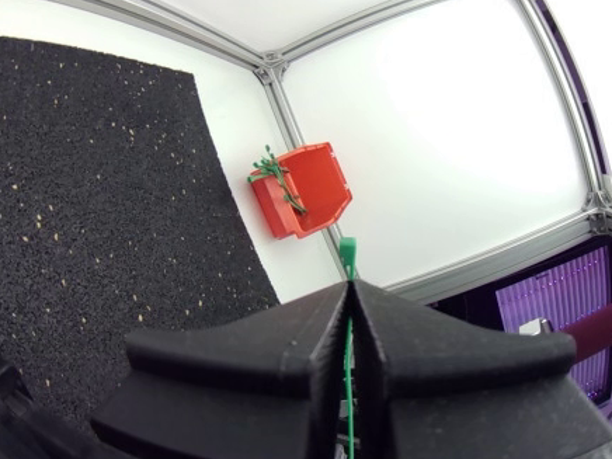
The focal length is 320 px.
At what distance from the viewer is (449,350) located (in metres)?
0.040

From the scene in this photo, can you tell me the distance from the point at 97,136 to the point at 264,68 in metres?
0.588

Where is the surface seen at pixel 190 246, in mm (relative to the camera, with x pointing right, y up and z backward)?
(-142, -22, -372)

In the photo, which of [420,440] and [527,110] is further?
[527,110]

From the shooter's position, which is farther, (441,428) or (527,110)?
(527,110)

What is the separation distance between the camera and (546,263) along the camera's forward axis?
6.968ft

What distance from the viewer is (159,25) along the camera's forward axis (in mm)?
406

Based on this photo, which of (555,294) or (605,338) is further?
(555,294)

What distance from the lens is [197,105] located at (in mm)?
465

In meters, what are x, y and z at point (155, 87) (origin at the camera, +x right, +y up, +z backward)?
(-0.217, 0.189, -0.377)

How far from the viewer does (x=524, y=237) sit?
70.7 centimetres

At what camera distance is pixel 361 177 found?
32.33 inches

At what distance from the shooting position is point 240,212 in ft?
1.634

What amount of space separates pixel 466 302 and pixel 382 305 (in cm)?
206.0

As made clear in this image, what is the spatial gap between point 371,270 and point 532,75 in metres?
0.709

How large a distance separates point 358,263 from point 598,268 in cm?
268.4

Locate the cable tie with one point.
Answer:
(347,254)

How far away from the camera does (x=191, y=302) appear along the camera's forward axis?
344mm
